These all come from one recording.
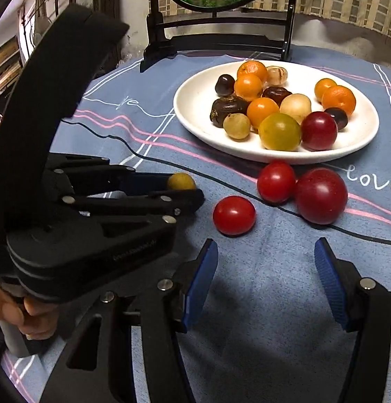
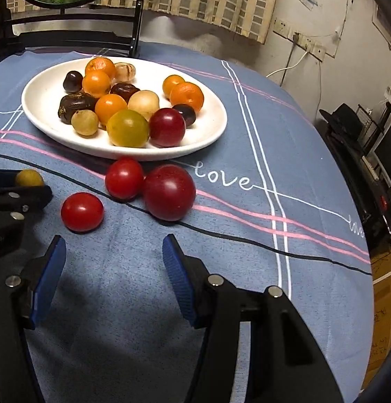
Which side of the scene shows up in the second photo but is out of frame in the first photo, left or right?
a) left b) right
b
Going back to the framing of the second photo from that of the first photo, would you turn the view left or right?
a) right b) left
a
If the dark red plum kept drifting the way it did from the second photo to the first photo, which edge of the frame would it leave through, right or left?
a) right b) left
a
